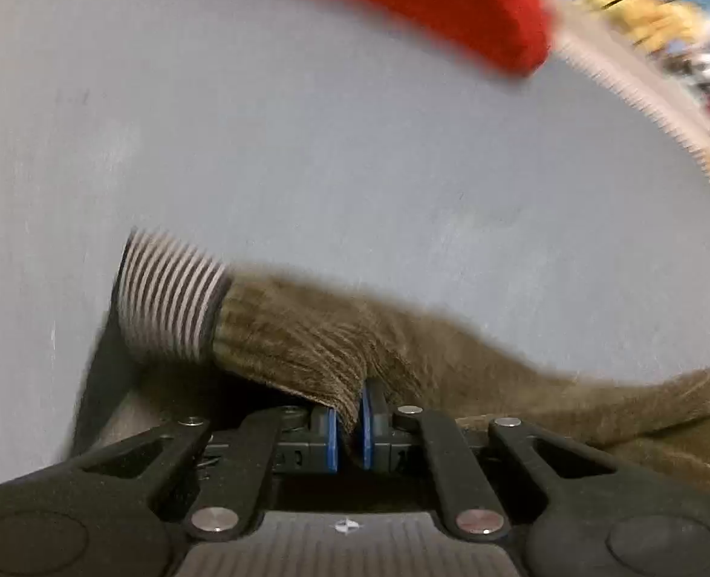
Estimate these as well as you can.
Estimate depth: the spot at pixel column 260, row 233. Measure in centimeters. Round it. 33 cm
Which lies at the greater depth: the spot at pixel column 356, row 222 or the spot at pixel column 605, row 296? the spot at pixel column 605, row 296
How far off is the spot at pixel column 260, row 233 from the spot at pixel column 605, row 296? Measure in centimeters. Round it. 38 cm
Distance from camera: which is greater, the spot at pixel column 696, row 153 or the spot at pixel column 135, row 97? the spot at pixel column 696, row 153
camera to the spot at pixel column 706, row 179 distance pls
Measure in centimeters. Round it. 105 cm
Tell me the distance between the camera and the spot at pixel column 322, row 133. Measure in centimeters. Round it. 43 cm
